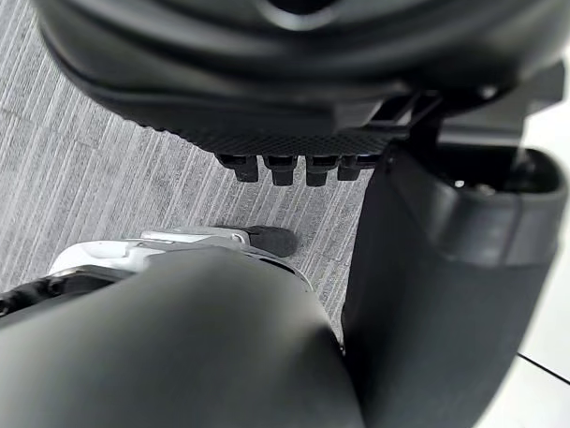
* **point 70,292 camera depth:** 16.4 centimeters
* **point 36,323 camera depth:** 6.8 centimeters
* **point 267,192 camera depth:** 59.0 centimeters
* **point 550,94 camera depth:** 4.5 centimeters
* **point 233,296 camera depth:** 8.2 centimeters
